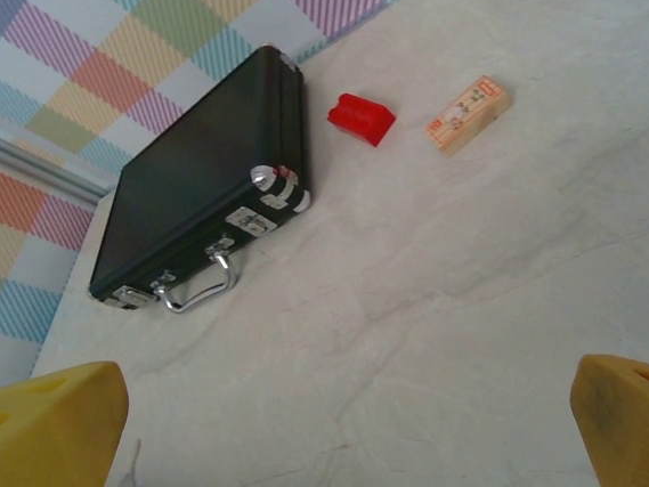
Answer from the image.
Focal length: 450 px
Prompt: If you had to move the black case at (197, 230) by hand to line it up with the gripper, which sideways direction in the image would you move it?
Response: right

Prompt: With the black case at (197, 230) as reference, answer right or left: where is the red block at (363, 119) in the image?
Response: right

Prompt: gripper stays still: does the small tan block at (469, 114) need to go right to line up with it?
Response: no

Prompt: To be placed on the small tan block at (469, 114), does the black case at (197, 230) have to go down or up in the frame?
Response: up

